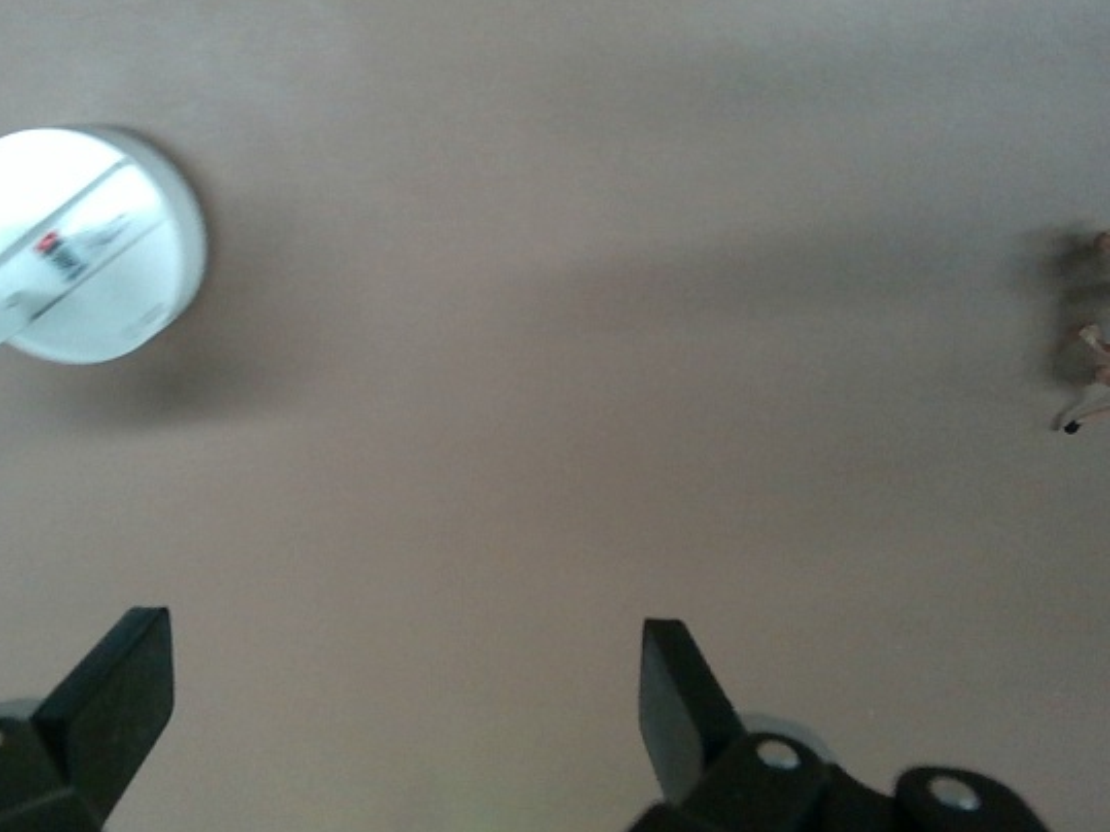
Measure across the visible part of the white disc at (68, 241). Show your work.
Physical span ≈ 10.9 cm
Edges: (8, 302), (157, 153)
Apparent span = √((157 - 8)² + (302 - 153)²) = 211 px
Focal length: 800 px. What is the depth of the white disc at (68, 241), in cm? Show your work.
Depth = focal length · physical span / apparent span = 800 · 10.9 / 211 = 41.3 cm
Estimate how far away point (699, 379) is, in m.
0.444
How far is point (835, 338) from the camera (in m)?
0.434
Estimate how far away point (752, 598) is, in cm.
49.1
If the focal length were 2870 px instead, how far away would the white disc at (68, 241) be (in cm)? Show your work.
Depth = focal length · physical span / apparent span = 2870 · 10.9 / 211 = 148.3 cm
